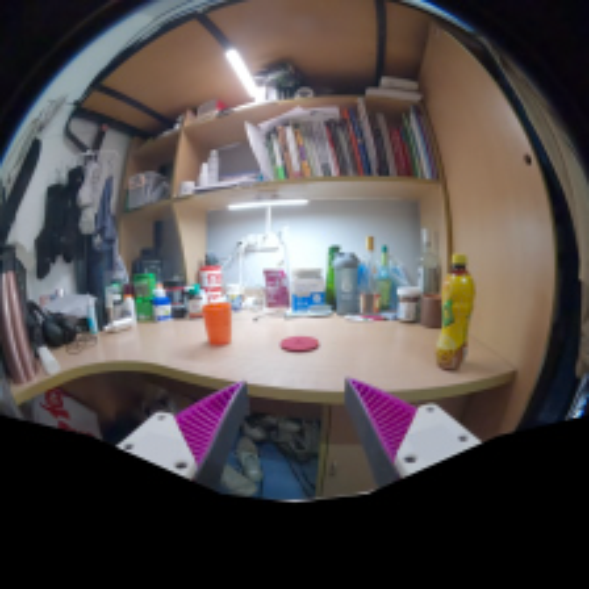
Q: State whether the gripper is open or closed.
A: It is open.
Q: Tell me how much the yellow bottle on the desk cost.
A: I can't tell what the yellow bottle cost from the photo.
Q: What's the distance from my viewpoint to the lamp strip located at column 266, row 203?
A: Around 79.1 cm.
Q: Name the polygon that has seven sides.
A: A heptagon.
Q: Is the point located at column 301, row 345 less than 100 cm out from the lens? Write 1 for yes and 0 for no.
A: 1
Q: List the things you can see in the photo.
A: There is a wooden desk with an orange cup, a round red disc, a yellow bottle and various other bottles, with shelves of books and lights above it.
